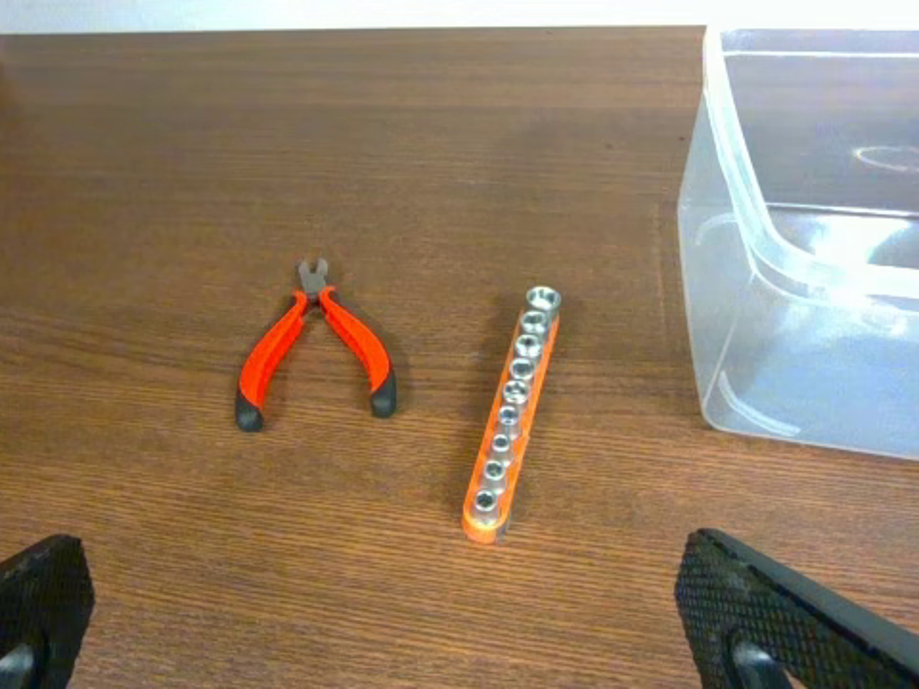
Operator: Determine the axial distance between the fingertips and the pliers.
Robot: Approximately 229 millimetres.
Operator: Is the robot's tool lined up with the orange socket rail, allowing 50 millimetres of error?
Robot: No.
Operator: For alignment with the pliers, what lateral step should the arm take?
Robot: 37 millimetres to the left.
